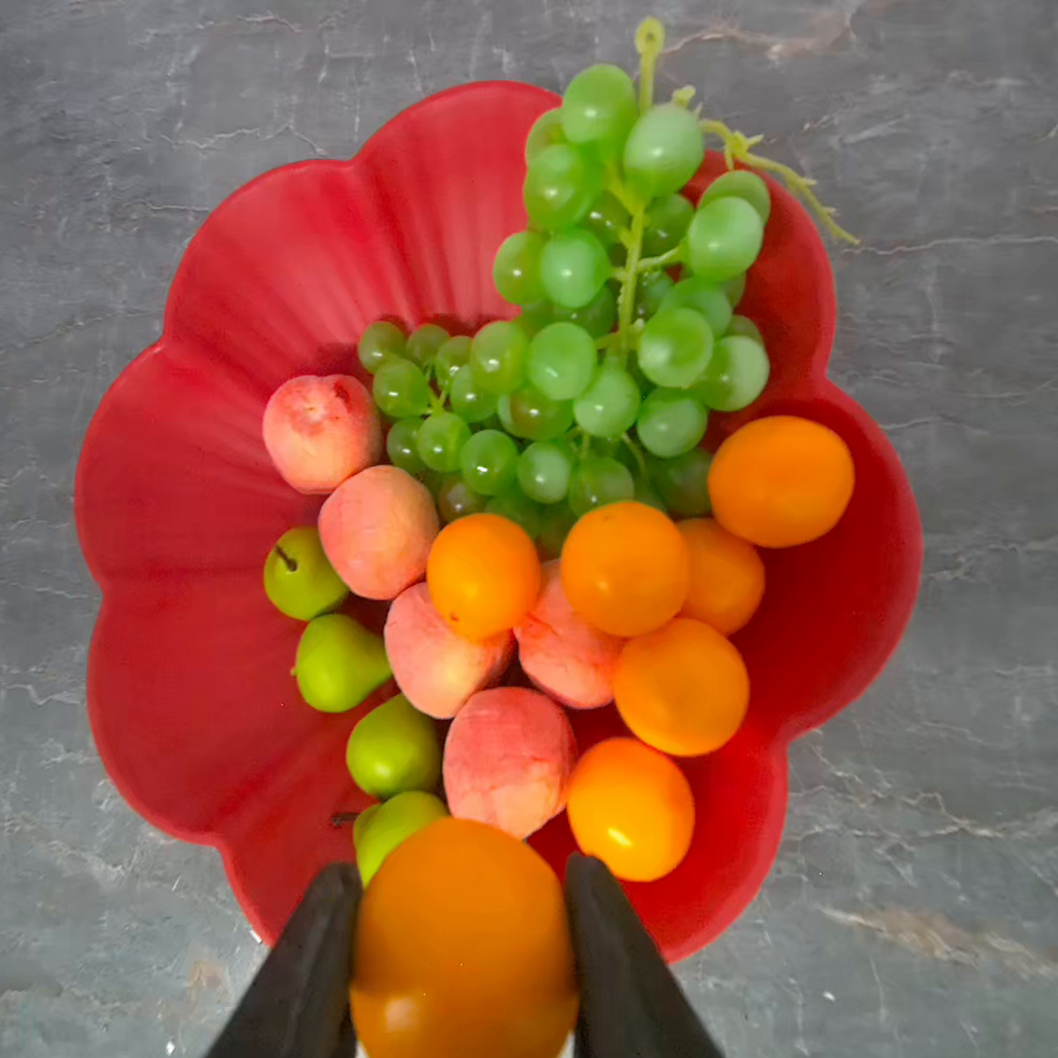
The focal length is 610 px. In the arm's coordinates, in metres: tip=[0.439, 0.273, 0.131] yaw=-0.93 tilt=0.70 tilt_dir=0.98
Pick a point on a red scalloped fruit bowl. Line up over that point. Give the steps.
Red scalloped fruit bowl: pixel (255, 282)
Where the gripper would land: (463, 892)
Offset right in the picture ≈ -0.101 m
Offset up in the picture ≈ 0.162 m
Picture right, in the arm's axes = (cos(yaw), sin(yaw)) = (cos(-0.93), sin(-0.93)) = (0.598, -0.802)
Picture up, in the arm's axes = (-sin(yaw), cos(yaw)) = (0.802, 0.598)
Move = offset right × picture right + offset up × picture up = -0.101 × (0.598, -0.802) + 0.162 × (0.802, 0.598) = (0.070, 0.178) m
New position = tip + move = (0.439, 0.273) + (0.070, 0.178) = (0.509, 0.451) m
Length of the move = √(0.070² + 0.178²) = 0.191 m
Lined up before moving (within 0.02 m)? 0.191 ≥ 0.02, so no
